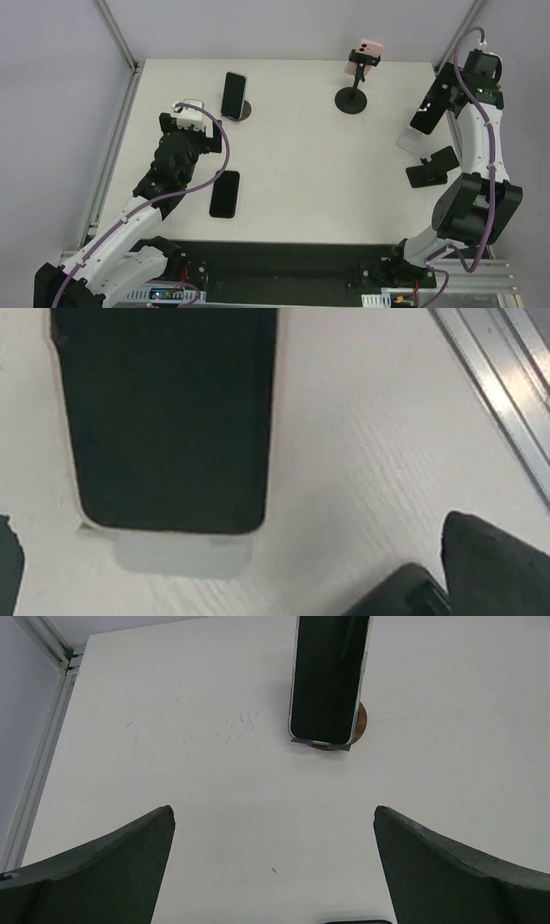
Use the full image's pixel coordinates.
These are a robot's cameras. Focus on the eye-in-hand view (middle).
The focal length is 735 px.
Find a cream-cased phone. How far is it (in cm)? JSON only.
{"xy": [160, 338], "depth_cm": 23.1}
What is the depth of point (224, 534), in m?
0.28
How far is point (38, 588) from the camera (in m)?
0.37
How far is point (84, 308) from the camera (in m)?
0.23
